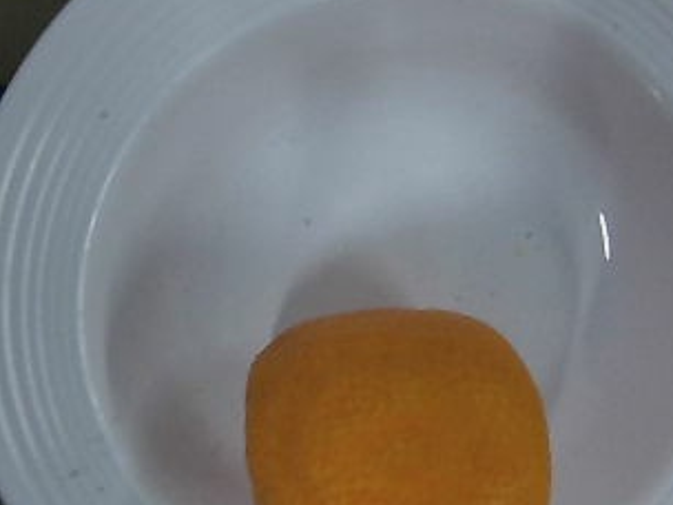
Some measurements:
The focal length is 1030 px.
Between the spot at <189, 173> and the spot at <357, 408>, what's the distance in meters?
Roughly 0.075 m.
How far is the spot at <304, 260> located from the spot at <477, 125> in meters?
Roughly 0.060 m.
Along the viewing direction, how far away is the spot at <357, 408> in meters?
Roughly 0.237 m.
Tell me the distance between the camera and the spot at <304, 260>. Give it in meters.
Roughly 0.285 m.
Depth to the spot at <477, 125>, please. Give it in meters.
Roughly 0.281 m.
